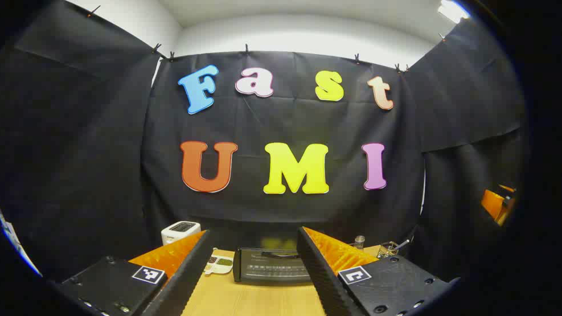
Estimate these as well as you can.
Question: Checking: how far is pixel (362,202) from my camera right now? Answer in meters.
Answer: 0.865

Question: how far is pixel (195,77) from pixel (340,45) in real life
Answer in meters.
Answer: 1.483

Question: How much farther into the scene does pixel (340,45) lie than pixel (310,146)? Answer in meters.
Answer: 0.534

Question: distance from camera to pixel (195,77)? Answer in meters.
Answer: 0.897

Question: In this picture, how far from the camera is pixel (257,80)? Answer in meters.
Answer: 0.934

Question: Is pixel (317,108) more distant from the camera than 0.39 m? (yes/no)
Answer: yes

